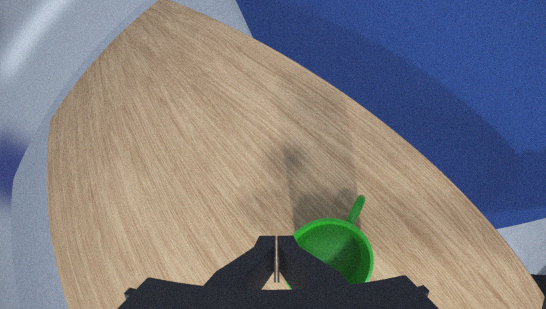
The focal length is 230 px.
(1) Align with the mug: left or right?
Solution: Right.
(2) Which is nearer to the fingertips of the gripper, the surface at (295, 234) or the surface at (219, 194)?
Solution: The surface at (295, 234).
(3) The mug: how far in front of the fingers, along the direction the hand points? Say it as you would aloud.
Solution: Five inches.
(4) Depth of the surface at (230, 223) from the viewer? Say it as you would aloud.
Solution: Twelve inches.
